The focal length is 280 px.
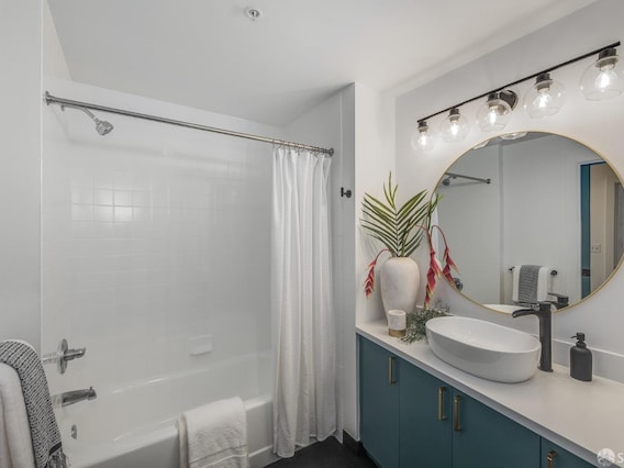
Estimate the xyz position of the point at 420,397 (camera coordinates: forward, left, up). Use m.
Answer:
(1.30, -0.52, -0.78)

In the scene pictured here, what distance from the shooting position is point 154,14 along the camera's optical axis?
127 cm

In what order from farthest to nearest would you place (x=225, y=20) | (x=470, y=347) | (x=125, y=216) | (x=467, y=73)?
(x=125, y=216) > (x=467, y=73) > (x=225, y=20) > (x=470, y=347)

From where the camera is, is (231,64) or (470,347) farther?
(231,64)

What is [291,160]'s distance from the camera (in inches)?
71.5

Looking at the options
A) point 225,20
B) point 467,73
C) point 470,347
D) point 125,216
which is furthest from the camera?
point 125,216

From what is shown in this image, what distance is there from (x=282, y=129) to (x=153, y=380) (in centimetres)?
239

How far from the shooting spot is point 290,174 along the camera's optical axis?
1.82 metres

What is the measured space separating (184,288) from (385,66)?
2158 mm

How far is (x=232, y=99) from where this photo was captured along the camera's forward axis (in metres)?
2.09

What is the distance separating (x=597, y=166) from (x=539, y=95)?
38cm

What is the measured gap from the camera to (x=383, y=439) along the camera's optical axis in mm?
1518

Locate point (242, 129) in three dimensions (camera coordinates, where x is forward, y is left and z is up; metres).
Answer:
(2.49, 0.62, 0.94)

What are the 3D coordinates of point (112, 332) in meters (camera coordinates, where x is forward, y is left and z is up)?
(2.03, 1.43, -0.71)

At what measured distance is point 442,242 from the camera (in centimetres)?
168

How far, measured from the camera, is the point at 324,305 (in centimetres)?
186

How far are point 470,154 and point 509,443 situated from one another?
53.0 inches

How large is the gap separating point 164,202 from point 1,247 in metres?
1.19

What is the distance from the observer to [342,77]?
1740 mm

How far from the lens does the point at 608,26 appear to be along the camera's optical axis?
108 cm

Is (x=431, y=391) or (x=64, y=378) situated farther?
(x=64, y=378)

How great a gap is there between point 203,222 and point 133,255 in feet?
1.81

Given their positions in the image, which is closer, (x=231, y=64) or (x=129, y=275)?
(x=231, y=64)
